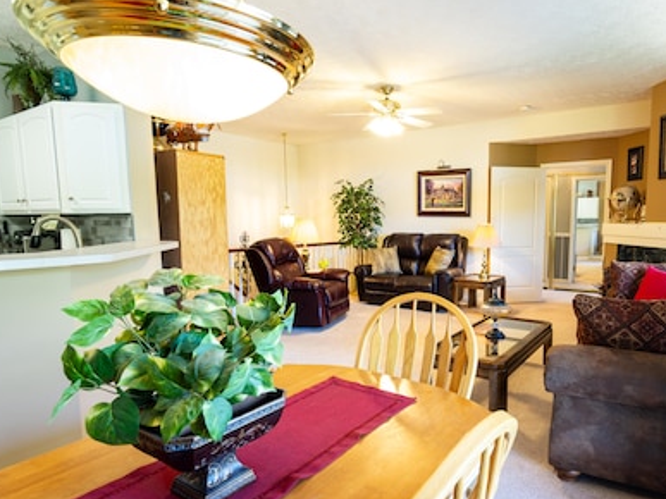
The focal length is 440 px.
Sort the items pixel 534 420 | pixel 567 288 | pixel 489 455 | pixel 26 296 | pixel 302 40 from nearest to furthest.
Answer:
1. pixel 489 455
2. pixel 302 40
3. pixel 26 296
4. pixel 534 420
5. pixel 567 288

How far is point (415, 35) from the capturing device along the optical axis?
3.12 m

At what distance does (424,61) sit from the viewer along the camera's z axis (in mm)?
3608

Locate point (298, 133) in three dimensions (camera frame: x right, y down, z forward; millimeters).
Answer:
(-427, -1744, 6931)

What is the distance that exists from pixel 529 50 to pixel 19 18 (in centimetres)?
320

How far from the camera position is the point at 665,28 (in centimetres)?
268

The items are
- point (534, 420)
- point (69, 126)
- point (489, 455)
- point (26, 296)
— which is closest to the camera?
point (489, 455)

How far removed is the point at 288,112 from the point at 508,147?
10.0ft

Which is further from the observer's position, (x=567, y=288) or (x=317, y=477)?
(x=567, y=288)

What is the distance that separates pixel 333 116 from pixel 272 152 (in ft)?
7.89

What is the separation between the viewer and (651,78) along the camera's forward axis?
3.67m

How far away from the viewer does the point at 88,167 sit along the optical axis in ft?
12.0

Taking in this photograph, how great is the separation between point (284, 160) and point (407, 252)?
281cm

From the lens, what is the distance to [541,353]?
3.79m

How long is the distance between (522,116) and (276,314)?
548 centimetres

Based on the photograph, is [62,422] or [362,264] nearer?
[62,422]

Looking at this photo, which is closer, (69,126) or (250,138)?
(69,126)

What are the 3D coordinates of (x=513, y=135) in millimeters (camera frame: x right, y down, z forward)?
(2476, -1547, 5636)

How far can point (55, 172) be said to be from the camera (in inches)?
144

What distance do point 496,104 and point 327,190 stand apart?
341cm

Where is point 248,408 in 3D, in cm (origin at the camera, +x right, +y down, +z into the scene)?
(-16, 33, 95)

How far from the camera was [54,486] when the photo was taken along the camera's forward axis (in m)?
1.07

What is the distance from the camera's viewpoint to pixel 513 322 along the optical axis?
3570 mm
